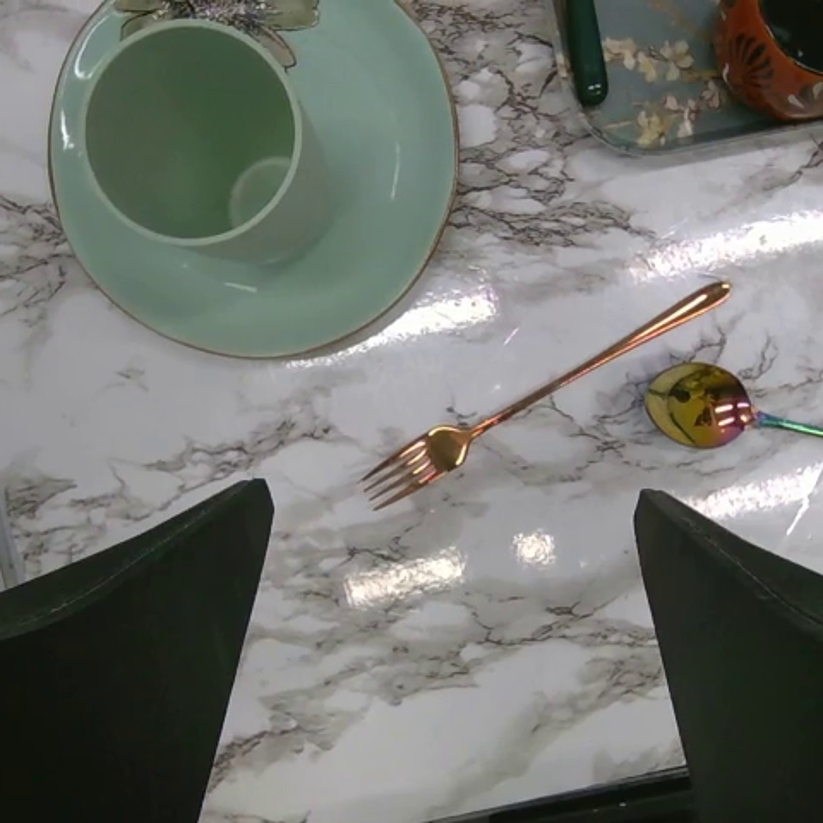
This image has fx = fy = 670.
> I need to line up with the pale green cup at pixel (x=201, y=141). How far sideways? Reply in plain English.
Roughly 4.4 in to the left for the pale green cup at pixel (x=201, y=141).
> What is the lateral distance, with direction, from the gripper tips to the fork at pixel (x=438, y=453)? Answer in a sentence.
It's 0.5 in to the left.
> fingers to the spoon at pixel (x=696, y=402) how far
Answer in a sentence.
The gap is 7.9 in.
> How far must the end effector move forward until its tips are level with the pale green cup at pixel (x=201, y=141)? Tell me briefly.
7.8 in forward.
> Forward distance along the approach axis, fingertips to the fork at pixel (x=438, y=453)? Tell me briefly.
Something like 5.2 in.
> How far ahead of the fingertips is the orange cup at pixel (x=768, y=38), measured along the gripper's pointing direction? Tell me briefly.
8.6 in along the approach axis.
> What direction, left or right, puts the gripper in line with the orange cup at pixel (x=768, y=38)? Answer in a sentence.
It's right for the orange cup at pixel (x=768, y=38).
